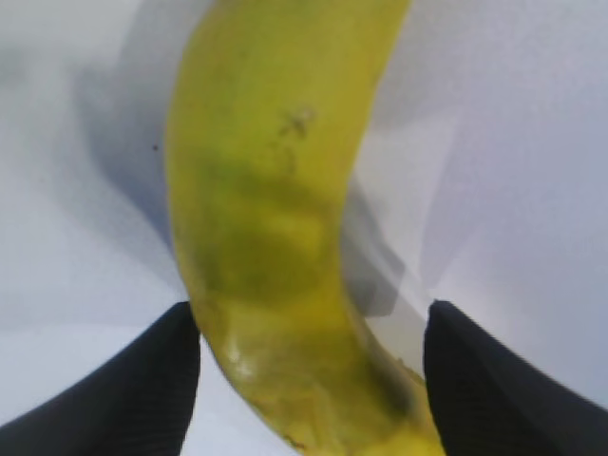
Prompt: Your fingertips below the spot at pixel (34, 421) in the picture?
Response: no

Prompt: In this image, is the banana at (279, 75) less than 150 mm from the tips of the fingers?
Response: yes

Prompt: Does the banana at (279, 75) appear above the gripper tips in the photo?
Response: yes

